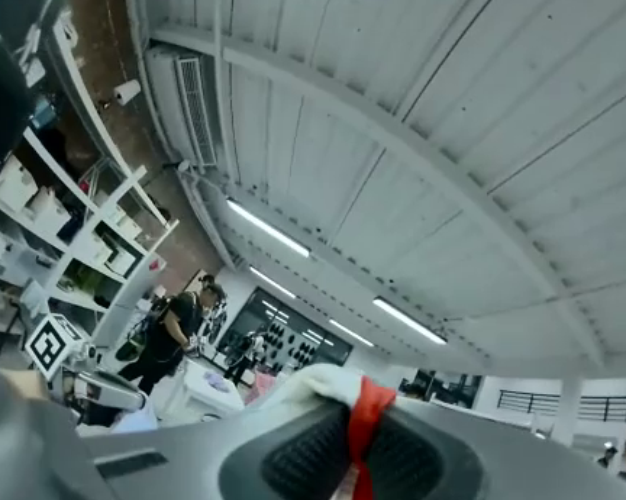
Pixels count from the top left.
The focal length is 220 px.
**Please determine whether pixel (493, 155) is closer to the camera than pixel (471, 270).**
Yes.

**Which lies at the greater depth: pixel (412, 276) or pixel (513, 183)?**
Pixel (412, 276).

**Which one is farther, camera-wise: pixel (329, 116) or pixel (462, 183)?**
Pixel (329, 116).

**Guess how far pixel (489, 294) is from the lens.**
6.7 feet.

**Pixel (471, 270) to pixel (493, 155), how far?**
4.5 feet.

